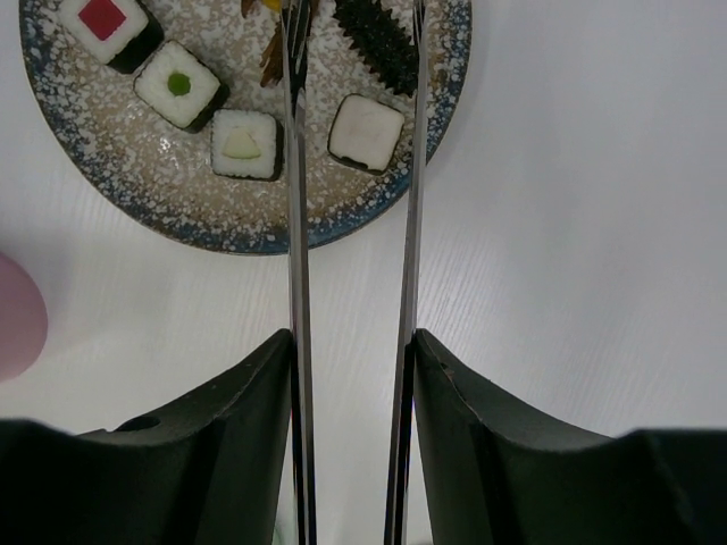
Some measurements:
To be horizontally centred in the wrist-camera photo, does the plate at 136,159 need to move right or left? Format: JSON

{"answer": "right"}

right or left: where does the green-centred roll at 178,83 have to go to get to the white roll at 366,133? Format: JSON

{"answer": "right"}

